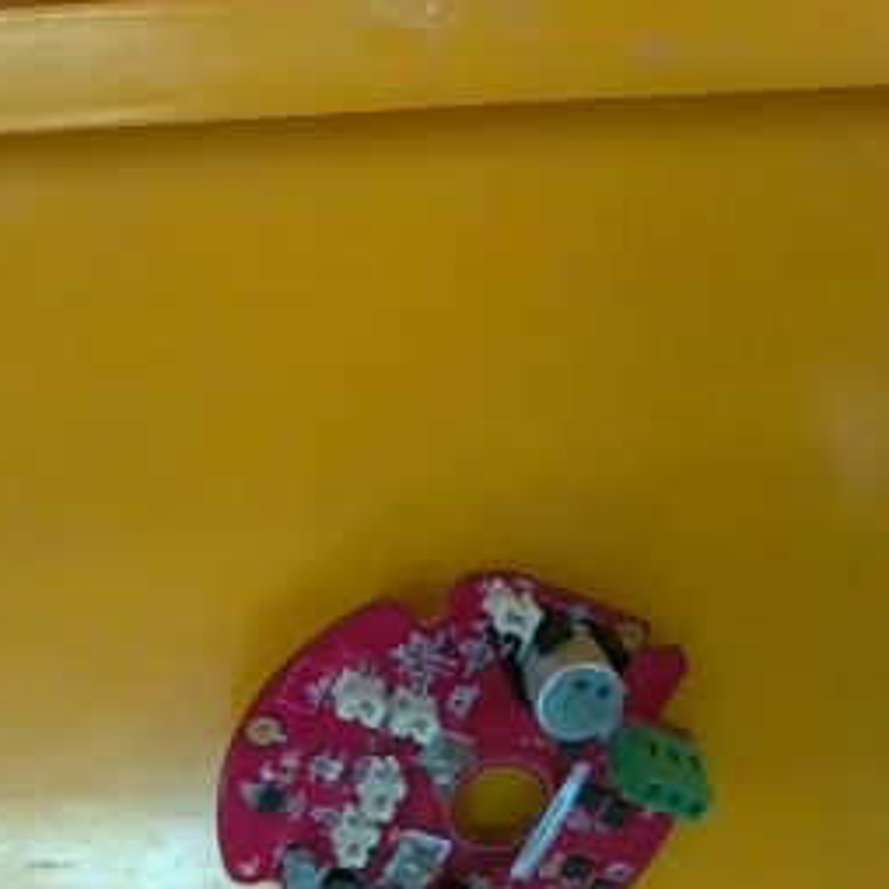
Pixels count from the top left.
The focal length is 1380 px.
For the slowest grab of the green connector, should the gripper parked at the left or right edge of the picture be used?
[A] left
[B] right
A
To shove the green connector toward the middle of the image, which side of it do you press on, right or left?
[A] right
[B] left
A
